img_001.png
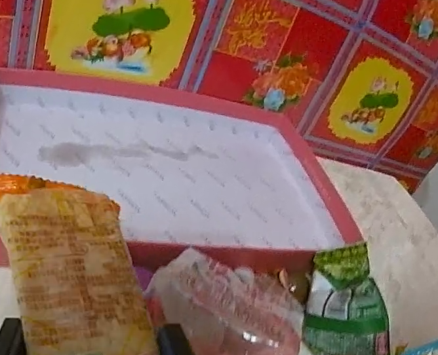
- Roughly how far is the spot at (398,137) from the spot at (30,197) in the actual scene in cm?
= 49.1
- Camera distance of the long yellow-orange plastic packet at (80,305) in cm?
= 10.4
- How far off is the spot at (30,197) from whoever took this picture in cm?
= 12.7
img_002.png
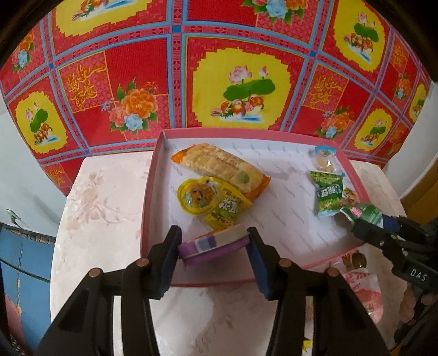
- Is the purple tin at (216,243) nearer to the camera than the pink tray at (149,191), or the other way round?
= purple tin
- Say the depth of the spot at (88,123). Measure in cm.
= 16.2
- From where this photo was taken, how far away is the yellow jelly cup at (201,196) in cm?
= 15.4
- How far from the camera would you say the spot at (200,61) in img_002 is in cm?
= 13.3
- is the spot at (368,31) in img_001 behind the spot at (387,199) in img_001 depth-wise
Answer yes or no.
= No.
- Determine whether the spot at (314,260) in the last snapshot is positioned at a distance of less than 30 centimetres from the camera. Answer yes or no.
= Yes.
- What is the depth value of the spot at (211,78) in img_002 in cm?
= 15.1
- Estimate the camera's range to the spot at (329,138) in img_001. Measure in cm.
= 46.6
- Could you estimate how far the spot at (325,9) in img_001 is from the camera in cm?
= 34.8
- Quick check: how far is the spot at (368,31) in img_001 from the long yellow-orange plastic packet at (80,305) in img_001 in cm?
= 38.7
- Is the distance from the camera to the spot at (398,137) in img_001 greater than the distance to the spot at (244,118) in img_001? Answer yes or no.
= Yes.
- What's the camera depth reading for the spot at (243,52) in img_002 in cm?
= 12.7
